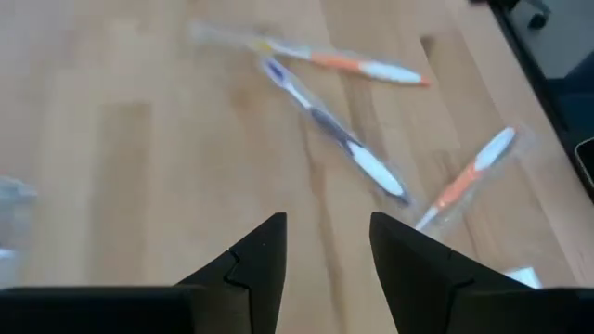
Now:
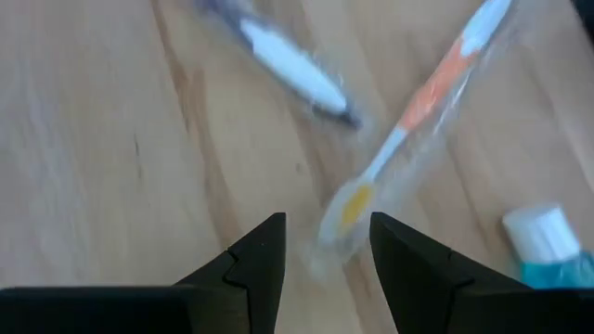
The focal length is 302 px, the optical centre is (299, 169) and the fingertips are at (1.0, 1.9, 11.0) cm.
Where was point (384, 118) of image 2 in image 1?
[424, 201]
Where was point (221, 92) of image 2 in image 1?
[334, 179]
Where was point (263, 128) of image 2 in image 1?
[356, 201]
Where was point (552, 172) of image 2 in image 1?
[537, 246]
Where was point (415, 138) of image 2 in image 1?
[442, 215]
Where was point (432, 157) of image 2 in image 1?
[453, 227]
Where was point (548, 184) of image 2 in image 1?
[533, 253]
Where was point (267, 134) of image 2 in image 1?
[358, 204]
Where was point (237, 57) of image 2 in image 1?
[344, 160]
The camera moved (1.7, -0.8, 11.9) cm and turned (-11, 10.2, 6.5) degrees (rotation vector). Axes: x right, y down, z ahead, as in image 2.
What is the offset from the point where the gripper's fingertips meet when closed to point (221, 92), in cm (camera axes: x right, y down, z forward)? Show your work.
Same point in image 1: (334, 179)
Lens distortion: small
Without the rotation = (334, 179) rotated by (11, -10.2, -6.5) degrees = (278, 120)
Disparity in x = 278 - 221 = 57 px
Pixels from centre = 278 - 299 = -21 px
Depth = (focal length * move right - pixels from centre * move ahead) / disparity = (302 * 1.7 - (-21) * 11.9) / 57 = (513.4 - (-249.9)) / 57 = 763.3 / 57 = 13.4 cm
Right of the camera = (x - centre x) * depth / focal length = (221 - 299) * 13.4 / 302 = -3.5 cm
Down from the camera = (y - centre y) * depth / focal length = (92 - 169) * 13.4 / 302 = -3.4 cm
From the fingertips = (right, down, depth) - fingertips = (-3.5, -3.4, 13.4) - (1.0, 1.9, 11.0) = (-4.5, -5.3, 2.4) cm
Between the fingers? no
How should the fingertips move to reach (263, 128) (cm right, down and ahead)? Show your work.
Same point in image 1: (356, 201)
Lens distortion: small
Without the rotation = (356, 201) rotated by (11, -10.2, -6.5) degrees = (301, 139)
Disparity in x = 301 - 263 = 38 px
Pixels from centre = 301 - 299 = 2 px
Depth = (focal length * move right - pixels from centre * move ahead) / disparity = (302 * 1.7 - 2 * 11.9) / 38 = (513.4 - 23.8) / 38 = 489.6 / 38 = 12.9 cm
Right of the camera = (x - centre x) * depth / focal length = (263 - 299) * 12.9 / 302 = -1.5 cm
Down from the camera = (y - centre y) * depth / focal length = (128 - 169) * 12.9 / 302 = -1.8 cm
From the fingertips = (right, down, depth) - fingertips = (-1.5, -1.8, 12.9) - (1.0, 1.9, 11.0) = (-2.5, -3.7, 1.9) cm
Between the fingers? no
